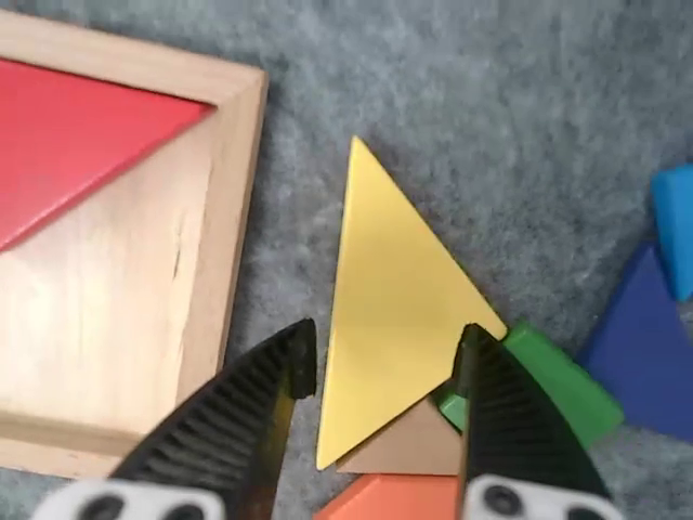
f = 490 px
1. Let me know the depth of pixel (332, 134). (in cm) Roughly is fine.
13 cm.
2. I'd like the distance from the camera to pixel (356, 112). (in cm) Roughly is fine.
13 cm.
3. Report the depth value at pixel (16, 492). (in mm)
157 mm.
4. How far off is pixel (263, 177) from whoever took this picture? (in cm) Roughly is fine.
13 cm.
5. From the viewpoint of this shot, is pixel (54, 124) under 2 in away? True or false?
False.
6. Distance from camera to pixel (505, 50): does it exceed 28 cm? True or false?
False.
